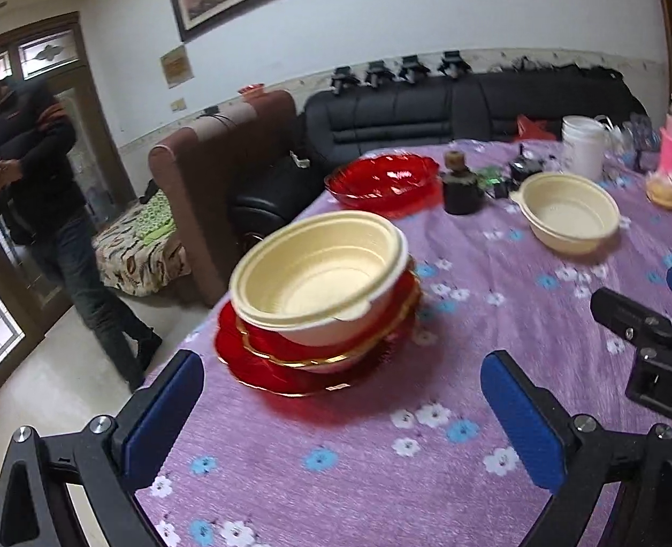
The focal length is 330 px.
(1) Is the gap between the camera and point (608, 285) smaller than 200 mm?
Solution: Nope
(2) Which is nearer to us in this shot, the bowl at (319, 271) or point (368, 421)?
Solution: point (368, 421)
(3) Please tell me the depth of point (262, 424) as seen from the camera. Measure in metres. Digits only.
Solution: 0.26
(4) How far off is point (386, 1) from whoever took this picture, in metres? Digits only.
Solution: 1.28
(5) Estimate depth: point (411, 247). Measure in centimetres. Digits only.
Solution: 43
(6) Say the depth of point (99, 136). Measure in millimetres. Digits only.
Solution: 2389
